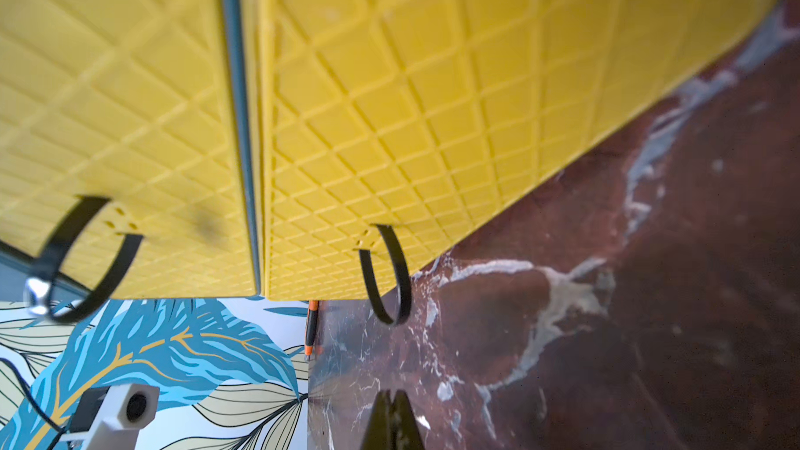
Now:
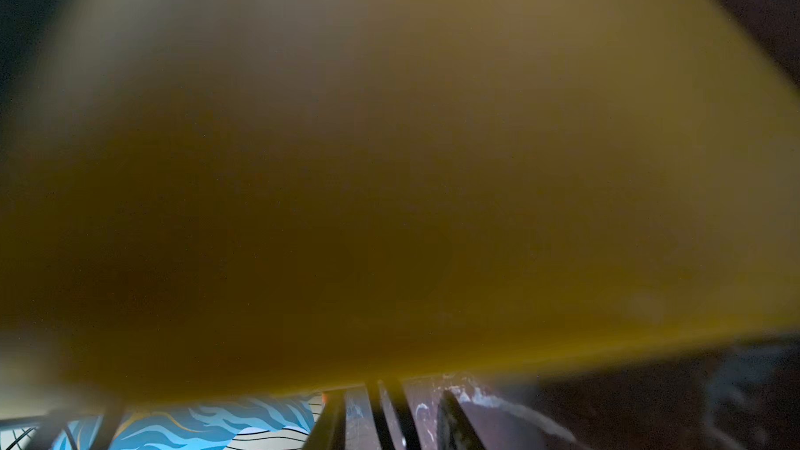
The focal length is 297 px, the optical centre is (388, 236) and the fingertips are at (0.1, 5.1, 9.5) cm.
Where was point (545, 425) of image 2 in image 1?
[509, 267]
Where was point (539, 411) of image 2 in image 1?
[505, 258]
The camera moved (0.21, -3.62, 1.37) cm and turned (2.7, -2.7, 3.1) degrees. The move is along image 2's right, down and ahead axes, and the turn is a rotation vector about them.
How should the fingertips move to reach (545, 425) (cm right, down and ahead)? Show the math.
In image 1: (509, 267)
Lens distortion: small
With the camera's turn undone = (509, 267) rotated by (-2.7, 2.7, -3.1) degrees = (528, 275)
Shift in y = 275 − 425 = -150 px
Pixels from centre = 275 − 236 = 39 px
Depth = (focal length × move down − pixels from centre × move ahead) ÷ shift = (297 × (-3.62) − 39 × 1.37) ÷ (-150) = (-1075.14 − 53.43) ÷ (-150) = -1128.57 ÷ (-150) = 7.5 cm
Right of the camera ≈ 4.0 cm
Down from the camera ≈ 4.5 cm
Offset = (right, down, depth) − fingertips = (4.0, 4.5, 7.5) − (0.1, 5.1, 9.5) = (3.9, -0.6, -2.0) cm
Is that point where the fingertips would close? maybe
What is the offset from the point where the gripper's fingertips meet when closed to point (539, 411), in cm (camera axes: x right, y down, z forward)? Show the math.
In image 1: (505, 258)
Lens distortion: small
With the camera's turn undone = (505, 258) rotated by (-2.7, 2.7, -3.1) degrees = (523, 266)
Shift in y = 266 − 411 = -145 px
Pixels from centre = 266 − 236 = 30 px
Depth = (focal length × move down − pixels from centre × move ahead) ÷ shift = (297 × (-3.62) − 30 × 1.37) ÷ (-145) = (-1075.14 − 41.1) ÷ (-145) = -1116.24 ÷ (-145) = 7.7 cm
Right of the camera ≈ 3.9 cm
Down from the camera ≈ 4.2 cm
Offset = (right, down, depth) − fingertips = (3.9, 4.2, 7.7) − (0.1, 5.1, 9.5) = (3.8, -0.9, -1.8) cm
Is that point where the fingertips would close? maybe
